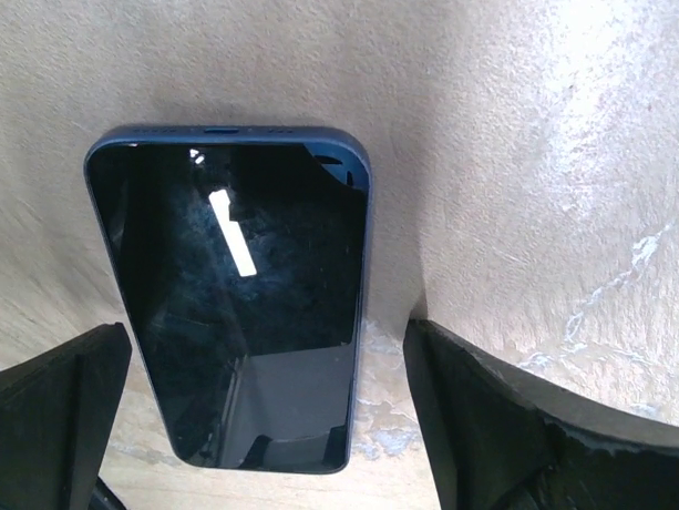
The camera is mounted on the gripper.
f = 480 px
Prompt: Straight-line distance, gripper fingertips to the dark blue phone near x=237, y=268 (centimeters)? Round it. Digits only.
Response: 3

